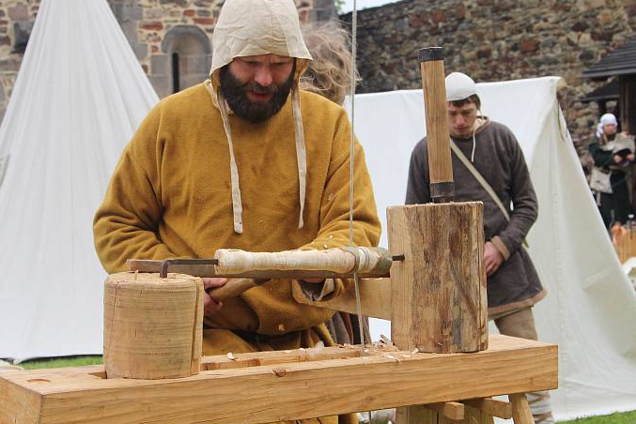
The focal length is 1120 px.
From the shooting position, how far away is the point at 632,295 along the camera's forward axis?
552cm

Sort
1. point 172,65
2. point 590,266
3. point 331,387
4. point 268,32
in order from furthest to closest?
point 172,65 → point 590,266 → point 268,32 → point 331,387

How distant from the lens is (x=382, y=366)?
6.53 feet

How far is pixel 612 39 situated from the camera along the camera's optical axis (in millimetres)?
14880

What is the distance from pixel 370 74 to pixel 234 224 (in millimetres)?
15380

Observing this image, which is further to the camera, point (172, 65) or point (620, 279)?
point (172, 65)

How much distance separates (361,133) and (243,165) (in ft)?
11.7

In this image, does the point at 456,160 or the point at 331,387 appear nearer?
the point at 331,387

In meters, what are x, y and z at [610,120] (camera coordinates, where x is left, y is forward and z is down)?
(-3.35, 12.91, -1.05)

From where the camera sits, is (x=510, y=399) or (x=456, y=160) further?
(x=456, y=160)

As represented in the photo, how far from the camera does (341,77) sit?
12.2ft

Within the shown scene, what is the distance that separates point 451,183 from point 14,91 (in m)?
5.89

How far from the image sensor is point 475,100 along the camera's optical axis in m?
4.26

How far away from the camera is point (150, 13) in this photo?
1235 cm

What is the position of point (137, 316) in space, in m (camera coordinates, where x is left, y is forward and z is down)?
(0.29, 1.82, 0.17)

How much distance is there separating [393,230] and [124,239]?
0.68m

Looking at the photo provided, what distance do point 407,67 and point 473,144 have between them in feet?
42.2

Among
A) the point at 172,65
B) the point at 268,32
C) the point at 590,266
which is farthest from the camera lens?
the point at 172,65

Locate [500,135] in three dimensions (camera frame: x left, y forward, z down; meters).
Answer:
(-0.70, 4.34, -0.30)

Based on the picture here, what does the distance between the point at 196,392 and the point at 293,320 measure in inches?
27.2

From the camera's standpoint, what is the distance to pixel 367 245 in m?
2.46

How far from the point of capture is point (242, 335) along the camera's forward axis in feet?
8.25

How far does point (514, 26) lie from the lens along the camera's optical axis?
15.8m
